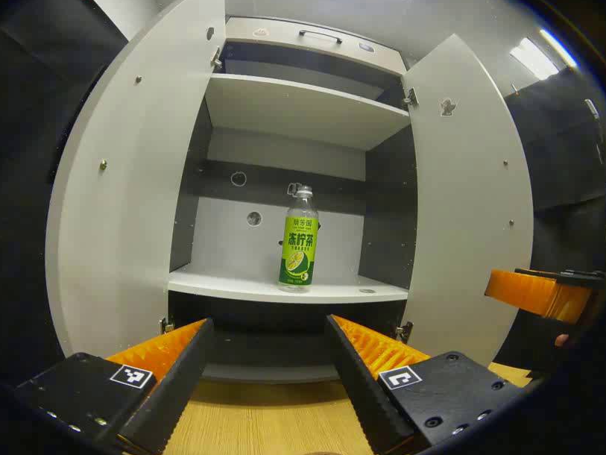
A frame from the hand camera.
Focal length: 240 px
Input: From where the camera sits, does the spot at (x=269, y=127) lie nearer than the spot at (x=270, y=100)? True or false?
Output: false
Input: From the camera's point of view, how much farther is the closed drawer at (x=314, y=36) than the spot at (x=116, y=289)?
Output: around 26.1 cm
Input: The spot at (x=412, y=362) — depth?
Output: around 8.8 cm
Input: Would you say the tall pale cabinet at (x=308, y=115) is behind the spot at (x=428, y=277), depth-wise, from the camera's view? True or false?
Output: true
Input: is the spot at (x=409, y=57) behind the spot at (x=112, y=66) depth-wise
True or false?
Output: true
